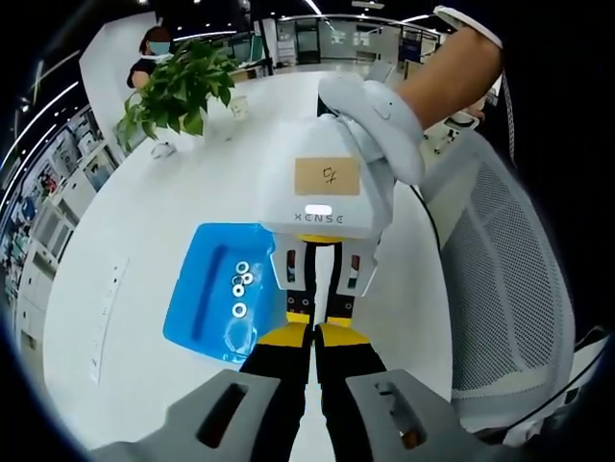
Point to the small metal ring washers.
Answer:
[238,291]

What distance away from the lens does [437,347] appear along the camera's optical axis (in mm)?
189

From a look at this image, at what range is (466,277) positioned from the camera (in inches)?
10.03

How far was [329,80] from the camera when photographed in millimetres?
73

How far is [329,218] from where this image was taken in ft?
0.26

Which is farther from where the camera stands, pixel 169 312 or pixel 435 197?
pixel 435 197

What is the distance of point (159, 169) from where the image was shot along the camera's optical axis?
19.13 inches

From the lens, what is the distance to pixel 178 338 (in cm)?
17.9

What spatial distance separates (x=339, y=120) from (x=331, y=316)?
14.4 cm

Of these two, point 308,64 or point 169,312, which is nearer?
point 169,312

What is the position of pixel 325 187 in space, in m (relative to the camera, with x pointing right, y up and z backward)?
(0.005, 0.017, -0.077)

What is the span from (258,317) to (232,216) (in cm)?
18.8

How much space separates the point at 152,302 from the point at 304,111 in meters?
0.69

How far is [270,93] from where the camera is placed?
2.709 feet

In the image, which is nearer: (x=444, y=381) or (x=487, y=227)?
(x=444, y=381)

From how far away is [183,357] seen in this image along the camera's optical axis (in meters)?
0.20

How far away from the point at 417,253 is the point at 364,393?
0.875 ft

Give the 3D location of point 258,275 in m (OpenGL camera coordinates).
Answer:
(-0.072, -0.059, -0.265)
